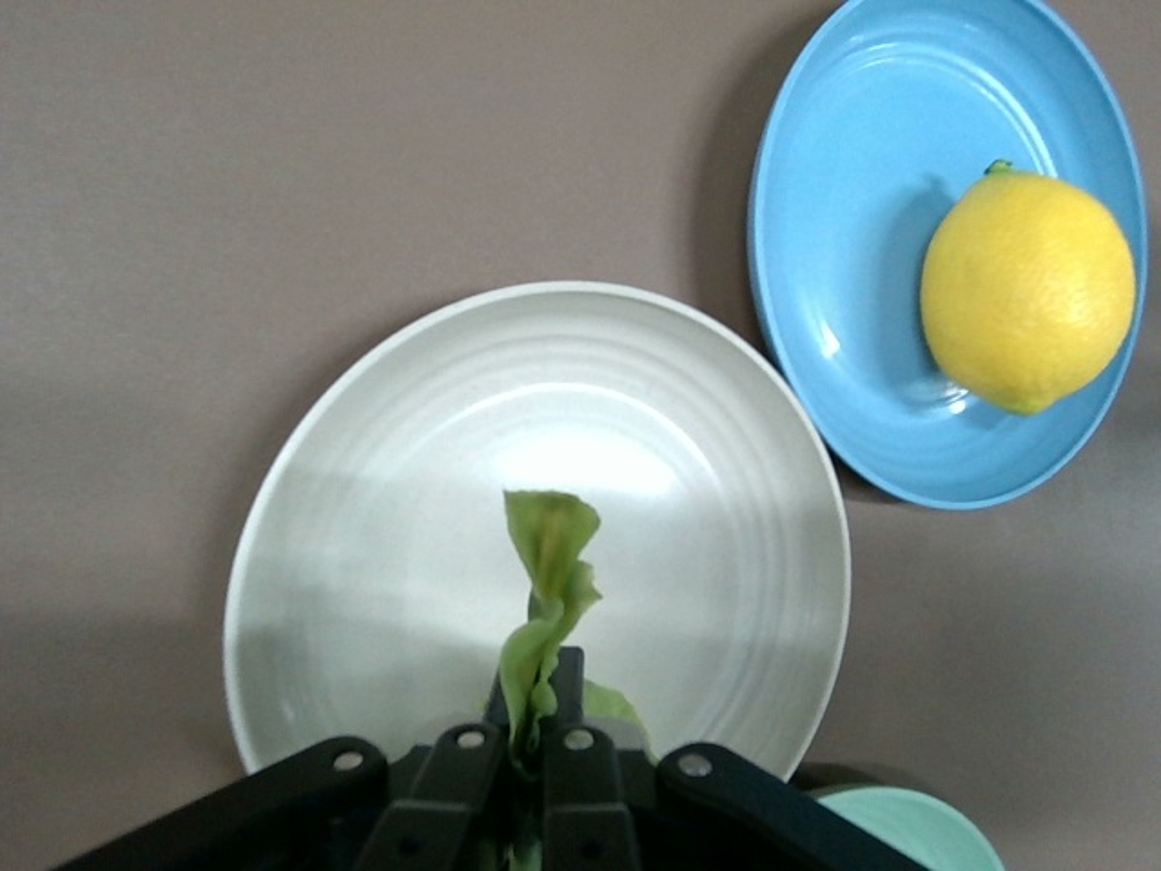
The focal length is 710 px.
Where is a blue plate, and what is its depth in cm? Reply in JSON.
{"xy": [853, 236], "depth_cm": 26.2}
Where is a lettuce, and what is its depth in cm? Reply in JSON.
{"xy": [545, 590], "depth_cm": 13.5}
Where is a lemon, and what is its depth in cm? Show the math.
Pixel: (1025, 291)
Opposite edges: (931, 240), (1121, 342)
Size in the image = sqrt((1121 - 931)**2 + (342 - 240)**2) = 216 px
Real size ~ 7.2 cm
Distance from the camera = focal length * real size / size in the image = 710 * 7.2 / 216 = 23.7 cm
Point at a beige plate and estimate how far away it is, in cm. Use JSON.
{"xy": [363, 545], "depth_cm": 20.2}
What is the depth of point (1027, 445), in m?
0.287
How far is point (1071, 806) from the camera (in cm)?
33.0
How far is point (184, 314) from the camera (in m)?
0.189
